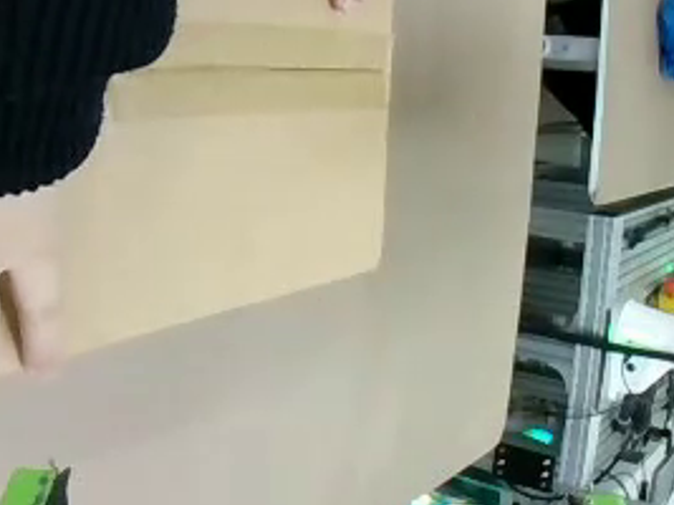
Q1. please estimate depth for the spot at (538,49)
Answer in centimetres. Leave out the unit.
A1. 99.2

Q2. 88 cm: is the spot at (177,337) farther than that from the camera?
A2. Nope.

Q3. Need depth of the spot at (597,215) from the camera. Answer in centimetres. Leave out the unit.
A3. 176.5

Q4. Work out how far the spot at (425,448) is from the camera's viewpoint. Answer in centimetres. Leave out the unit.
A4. 92.0

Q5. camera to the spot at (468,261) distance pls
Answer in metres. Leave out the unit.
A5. 0.924

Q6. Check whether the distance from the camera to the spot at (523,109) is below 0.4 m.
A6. Nope.

